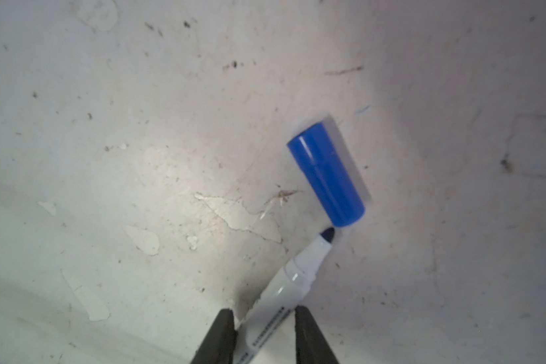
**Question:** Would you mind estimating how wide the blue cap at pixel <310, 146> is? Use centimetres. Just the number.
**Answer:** 1.2

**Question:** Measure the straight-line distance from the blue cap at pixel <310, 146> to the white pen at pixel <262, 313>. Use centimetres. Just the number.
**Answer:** 5.9

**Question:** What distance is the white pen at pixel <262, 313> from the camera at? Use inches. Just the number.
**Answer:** 3.2

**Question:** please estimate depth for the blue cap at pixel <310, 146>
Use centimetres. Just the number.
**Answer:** 7.3

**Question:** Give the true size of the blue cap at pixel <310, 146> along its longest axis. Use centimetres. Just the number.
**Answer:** 3.4

